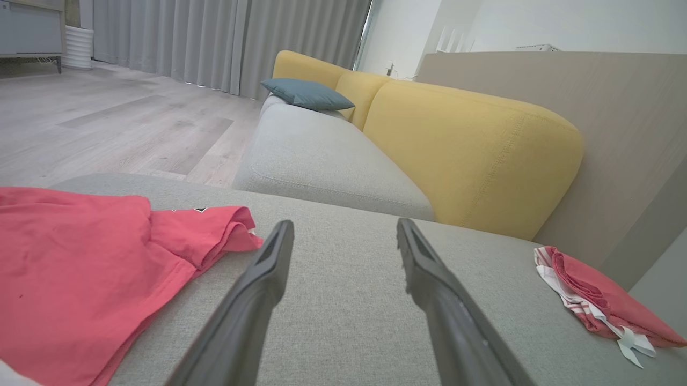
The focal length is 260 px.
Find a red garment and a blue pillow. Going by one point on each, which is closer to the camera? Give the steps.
Red garment: pixel (101, 255), depth ≈ 21.0 cm
Blue pillow: pixel (306, 94), depth ≈ 162.8 cm
Compare the depths: 21.0 < 162.8
Closer: red garment
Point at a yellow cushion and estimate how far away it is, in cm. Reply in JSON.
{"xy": [487, 150], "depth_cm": 68.7}
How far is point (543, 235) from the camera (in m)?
0.81
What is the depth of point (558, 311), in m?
0.37
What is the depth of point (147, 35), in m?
2.89
